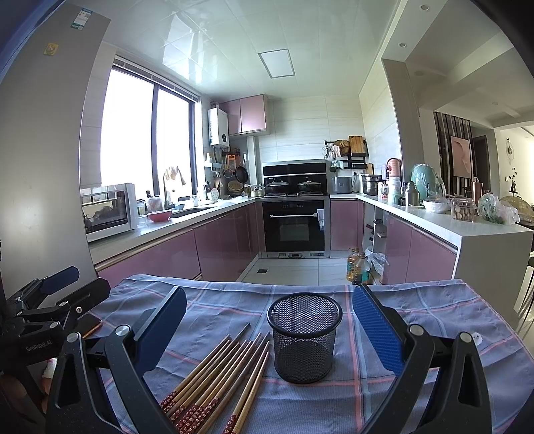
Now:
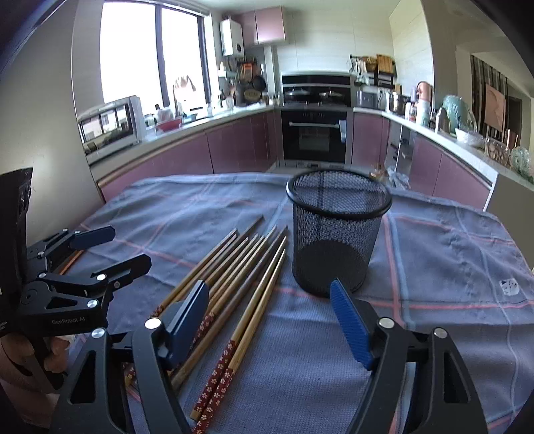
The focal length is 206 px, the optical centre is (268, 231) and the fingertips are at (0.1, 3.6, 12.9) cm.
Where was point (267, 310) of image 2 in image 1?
[257, 394]
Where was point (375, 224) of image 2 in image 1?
[333, 334]
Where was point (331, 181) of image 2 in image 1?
[300, 305]
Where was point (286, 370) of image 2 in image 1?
[274, 432]
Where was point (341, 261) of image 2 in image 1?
[311, 357]
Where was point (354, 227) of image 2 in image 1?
[318, 338]
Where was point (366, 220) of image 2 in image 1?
[326, 334]
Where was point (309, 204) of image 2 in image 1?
[284, 328]
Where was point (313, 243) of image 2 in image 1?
[290, 345]
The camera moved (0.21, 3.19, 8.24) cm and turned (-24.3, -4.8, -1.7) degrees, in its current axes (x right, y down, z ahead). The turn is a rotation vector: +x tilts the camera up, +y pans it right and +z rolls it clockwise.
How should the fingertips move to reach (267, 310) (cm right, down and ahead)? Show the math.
In image 1: (257, 394)
Lens distortion: too large to triangulate
Depth by eye: about 17.8 cm
Right of the camera: about -0.1 cm
Down from the camera: about 7.2 cm
Offset = (right, down, depth) - fingertips = (-0.1, 7.2, 17.8) - (0.1, 3.6, 12.9) = (-0.2, 3.6, 4.9) cm
Between the fingers? no
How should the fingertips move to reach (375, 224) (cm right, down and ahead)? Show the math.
In image 1: (333, 334)
Lens distortion: too large to triangulate
Depth by eye: about 13.7 cm
Right of the camera: about 7.9 cm
Down from the camera: about -0.5 cm
Offset = (right, down, depth) - fingertips = (7.9, -0.5, 13.7) - (0.1, 3.6, 12.9) = (7.8, -4.1, 0.8) cm
Between the fingers? no
